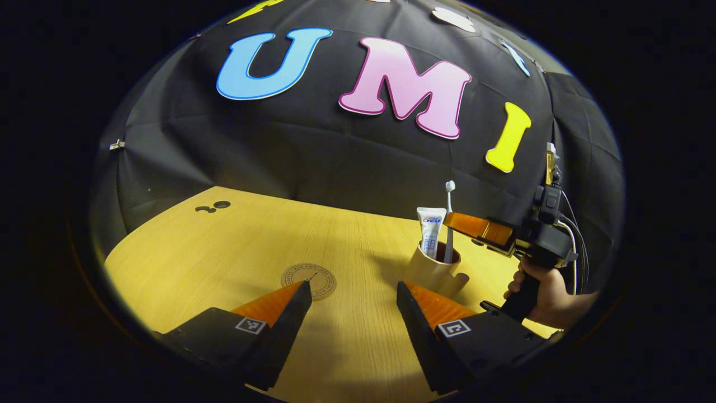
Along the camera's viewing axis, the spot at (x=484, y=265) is 39 centimeters out.
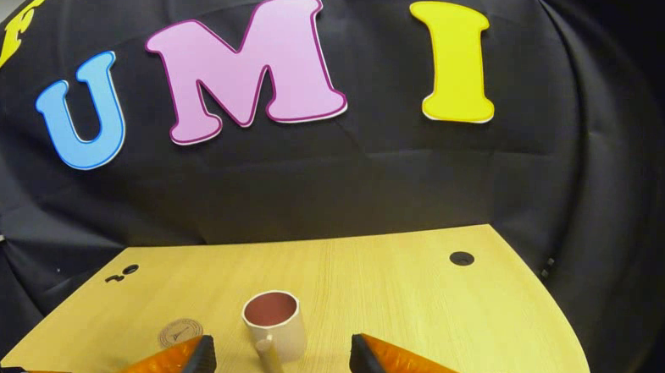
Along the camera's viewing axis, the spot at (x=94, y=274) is 57 centimeters out.
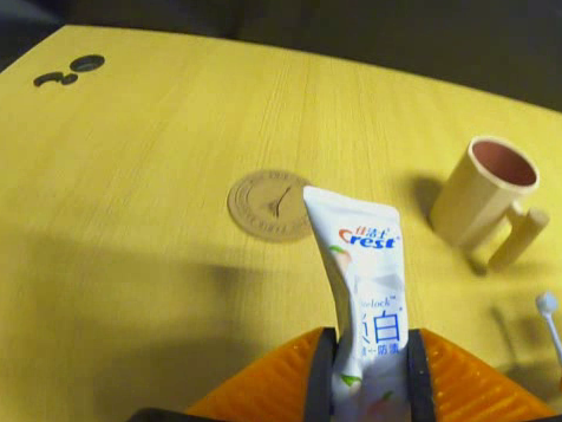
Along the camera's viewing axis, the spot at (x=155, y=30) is 53 centimeters out.
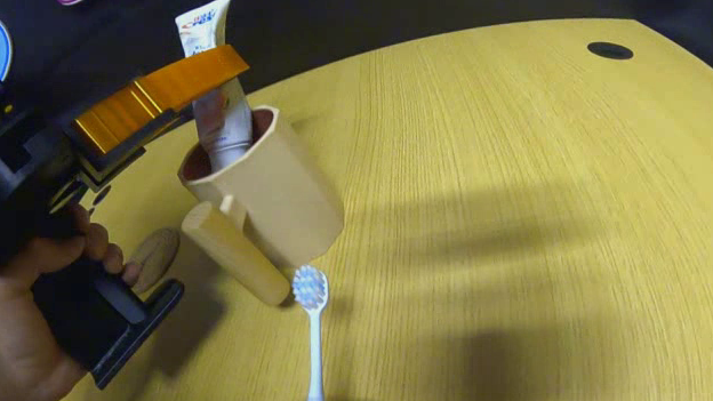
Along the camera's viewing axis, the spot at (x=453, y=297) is 19 centimeters out.
